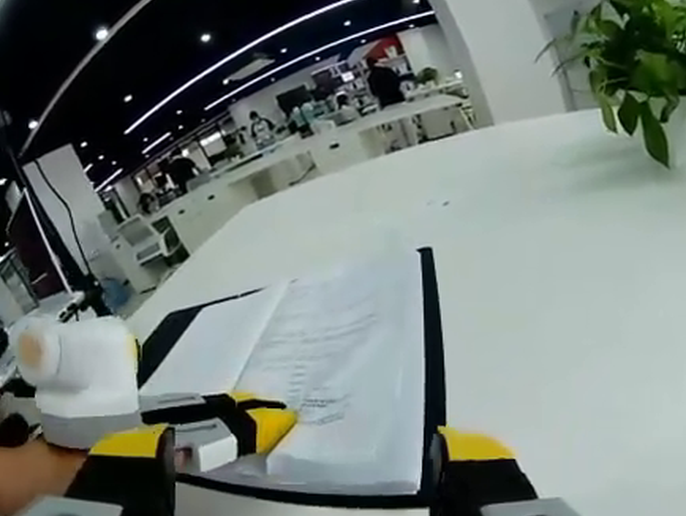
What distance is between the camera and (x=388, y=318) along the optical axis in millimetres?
318

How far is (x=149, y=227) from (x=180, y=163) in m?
2.173

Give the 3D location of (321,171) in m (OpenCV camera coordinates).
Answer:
(-0.149, -0.652, 2.467)

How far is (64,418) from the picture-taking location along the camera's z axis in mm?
113

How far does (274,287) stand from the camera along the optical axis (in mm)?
478

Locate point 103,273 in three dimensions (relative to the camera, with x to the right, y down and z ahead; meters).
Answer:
(-3.027, 0.128, 3.464)

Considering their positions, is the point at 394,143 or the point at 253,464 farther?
the point at 394,143

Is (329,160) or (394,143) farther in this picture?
(394,143)

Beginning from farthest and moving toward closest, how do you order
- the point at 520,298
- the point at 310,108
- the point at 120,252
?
the point at 310,108
the point at 120,252
the point at 520,298

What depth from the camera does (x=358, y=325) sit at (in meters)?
0.323

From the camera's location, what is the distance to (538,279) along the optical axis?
29.2 centimetres

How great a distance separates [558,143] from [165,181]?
17.803ft

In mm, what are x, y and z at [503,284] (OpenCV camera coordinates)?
(161, 22, 307)

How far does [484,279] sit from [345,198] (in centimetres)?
50.4

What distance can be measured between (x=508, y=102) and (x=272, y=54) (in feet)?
16.063

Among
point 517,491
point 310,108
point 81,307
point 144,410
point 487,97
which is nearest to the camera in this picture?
point 517,491

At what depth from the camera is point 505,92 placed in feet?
7.252

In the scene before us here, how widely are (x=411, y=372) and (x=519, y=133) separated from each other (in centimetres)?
81.1

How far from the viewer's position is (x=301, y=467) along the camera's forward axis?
0.193 m

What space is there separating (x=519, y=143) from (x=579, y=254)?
0.529 metres

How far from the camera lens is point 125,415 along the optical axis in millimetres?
135

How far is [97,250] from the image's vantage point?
11.448 ft

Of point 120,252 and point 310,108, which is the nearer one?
point 120,252
